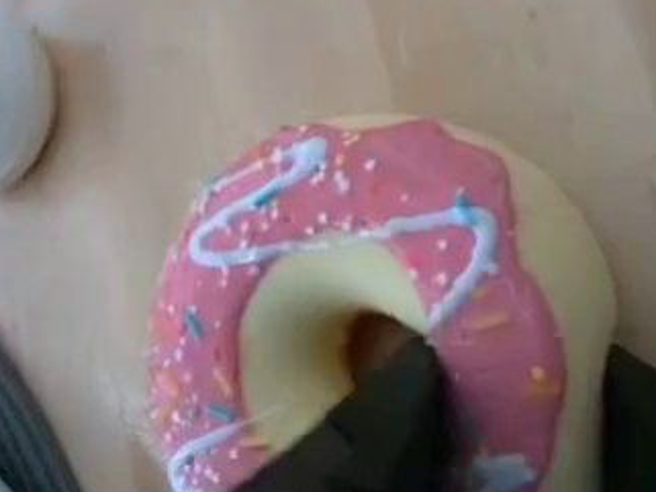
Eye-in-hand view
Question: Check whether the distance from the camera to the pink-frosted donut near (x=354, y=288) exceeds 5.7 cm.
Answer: Yes.

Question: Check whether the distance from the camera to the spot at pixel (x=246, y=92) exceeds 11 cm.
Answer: Yes.

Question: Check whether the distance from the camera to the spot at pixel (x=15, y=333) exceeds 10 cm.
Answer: Yes.

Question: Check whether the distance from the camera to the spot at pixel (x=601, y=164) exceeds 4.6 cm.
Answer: Yes.

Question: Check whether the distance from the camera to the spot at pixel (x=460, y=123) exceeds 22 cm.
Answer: No.

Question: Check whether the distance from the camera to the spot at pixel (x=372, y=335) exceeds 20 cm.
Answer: No.

